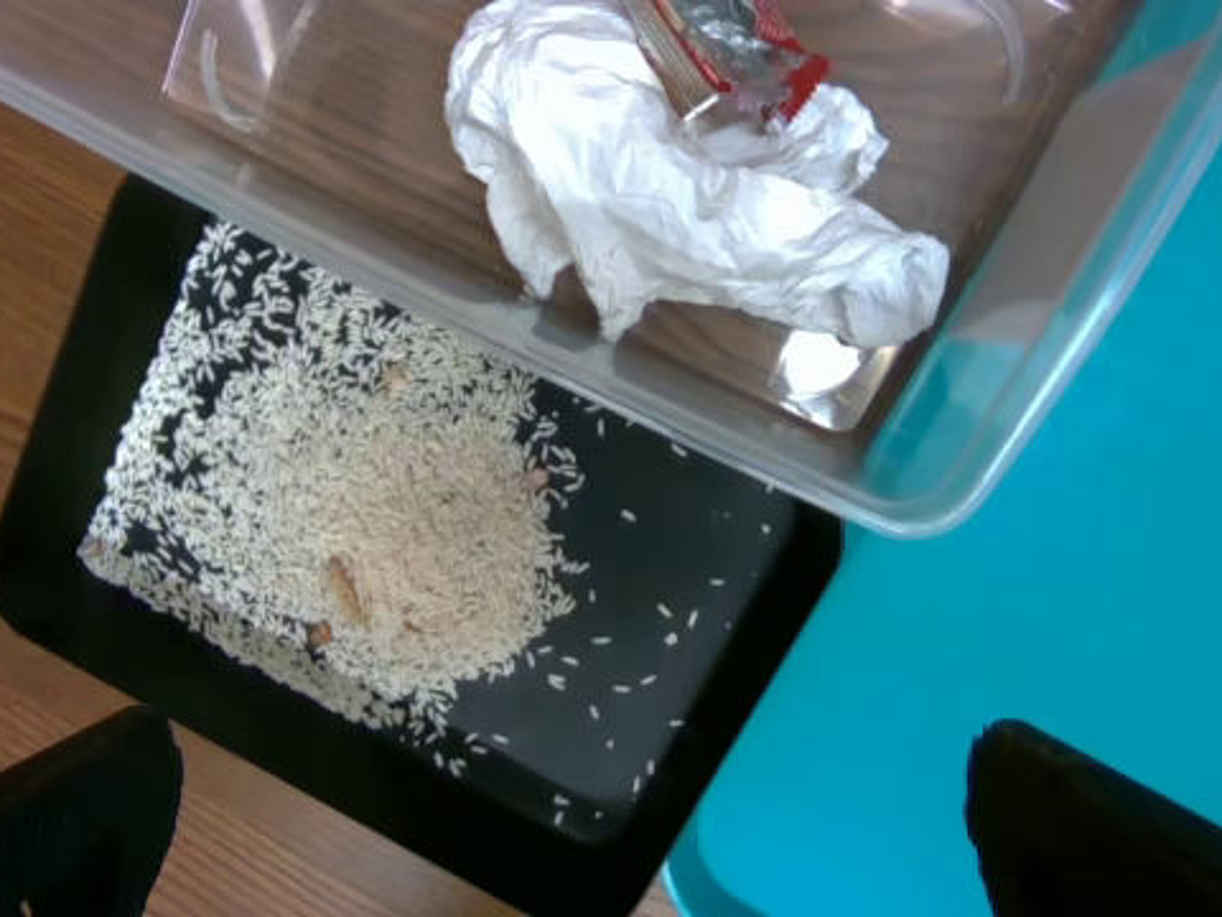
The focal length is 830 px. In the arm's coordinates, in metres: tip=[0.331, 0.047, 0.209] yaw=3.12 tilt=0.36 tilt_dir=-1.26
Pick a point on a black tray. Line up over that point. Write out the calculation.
Black tray: pixel (579, 867)
Where the gripper would land: (648, 484)
Error right in the picture: about -0.024 m
Error up in the picture: about -0.151 m
Picture right, in the arm's axes = (cos(yaw), sin(yaw)) = (cos(3.12), sin(3.12)) = (-1.000, 0.022)
Picture up, in the arm's axes = (-sin(yaw), cos(yaw)) = (-0.022, -1.000)
Move = error right * picture right + error up * picture up = -0.024 * (-1.000, 0.022) + (-0.151) * (-0.022, -1.000) = (0.027, 0.150) m
New position = tip + move = (0.331, 0.047) + (0.027, 0.150) = (0.358, 0.197) m
Distance to move = sqrt(0.027^2 + 0.150^2) = 0.152 m
Lined up before the move (within 0.02 m)? 0.152 >= 0.02, so no
